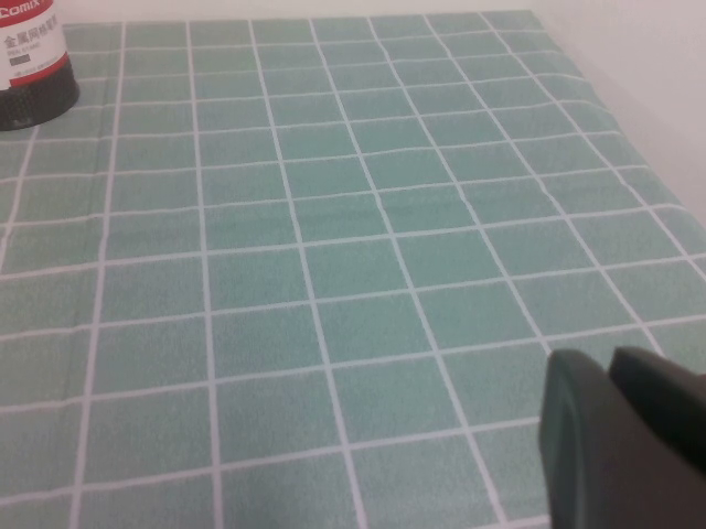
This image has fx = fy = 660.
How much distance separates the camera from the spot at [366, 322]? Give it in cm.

Somewhere near 34.3 centimeters.

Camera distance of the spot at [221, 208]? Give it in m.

Roughly 0.413 meters.

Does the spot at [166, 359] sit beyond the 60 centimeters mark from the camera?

no

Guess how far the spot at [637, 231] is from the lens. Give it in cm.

Somewhere near 43.1 centimeters.

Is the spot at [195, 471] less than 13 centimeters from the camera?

no

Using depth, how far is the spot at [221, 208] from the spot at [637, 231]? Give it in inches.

~10.5 inches

